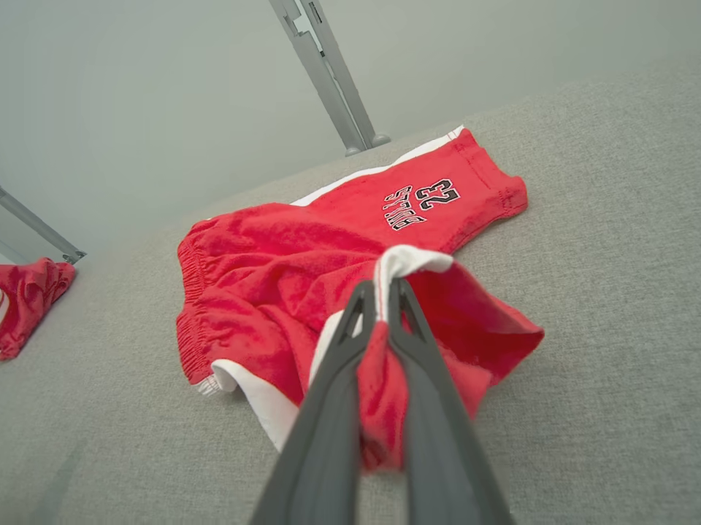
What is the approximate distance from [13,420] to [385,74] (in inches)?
28.81

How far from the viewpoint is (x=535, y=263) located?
0.217 m

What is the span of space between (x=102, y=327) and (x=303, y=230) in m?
0.280

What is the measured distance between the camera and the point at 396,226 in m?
0.293

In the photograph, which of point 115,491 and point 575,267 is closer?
point 575,267

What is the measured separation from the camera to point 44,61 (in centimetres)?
73.8

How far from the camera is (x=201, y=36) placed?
2.175ft

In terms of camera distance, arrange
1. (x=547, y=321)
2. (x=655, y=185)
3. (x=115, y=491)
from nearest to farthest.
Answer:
1. (x=547, y=321)
2. (x=655, y=185)
3. (x=115, y=491)

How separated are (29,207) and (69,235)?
0.414ft

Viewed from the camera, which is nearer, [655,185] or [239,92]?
[655,185]

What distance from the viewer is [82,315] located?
1.494 feet

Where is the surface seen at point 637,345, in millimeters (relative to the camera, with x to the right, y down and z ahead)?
(139, 40, 165)

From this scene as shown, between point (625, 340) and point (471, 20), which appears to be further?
point (471, 20)

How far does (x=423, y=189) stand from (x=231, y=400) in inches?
8.93

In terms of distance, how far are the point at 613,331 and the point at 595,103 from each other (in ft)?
0.801

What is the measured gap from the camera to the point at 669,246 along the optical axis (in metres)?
0.188

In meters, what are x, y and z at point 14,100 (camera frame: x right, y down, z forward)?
(-0.766, -0.370, 0.812)

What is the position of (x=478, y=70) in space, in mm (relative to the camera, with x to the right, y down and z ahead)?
(234, -352, 639)

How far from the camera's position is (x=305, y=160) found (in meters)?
0.822

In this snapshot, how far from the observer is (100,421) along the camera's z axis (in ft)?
0.992

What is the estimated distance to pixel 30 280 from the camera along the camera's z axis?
49.9 centimetres

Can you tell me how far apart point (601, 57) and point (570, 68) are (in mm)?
50

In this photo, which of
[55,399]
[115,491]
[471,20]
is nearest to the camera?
[115,491]
